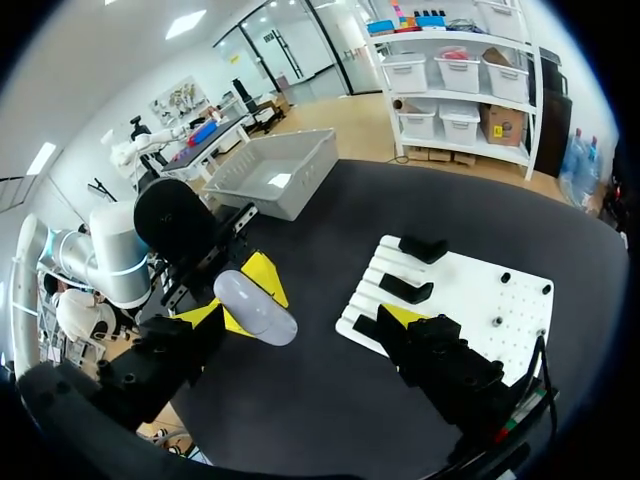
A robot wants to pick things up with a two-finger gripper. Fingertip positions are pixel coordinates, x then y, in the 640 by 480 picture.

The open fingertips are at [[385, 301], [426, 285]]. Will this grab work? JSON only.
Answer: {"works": false, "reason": "slips"}

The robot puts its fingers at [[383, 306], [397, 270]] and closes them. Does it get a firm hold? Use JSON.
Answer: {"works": true}

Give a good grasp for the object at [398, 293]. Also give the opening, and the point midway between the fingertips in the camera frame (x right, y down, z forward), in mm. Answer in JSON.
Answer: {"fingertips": [[398, 308], [411, 277]], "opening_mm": 43, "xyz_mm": [119, 73, 232]}

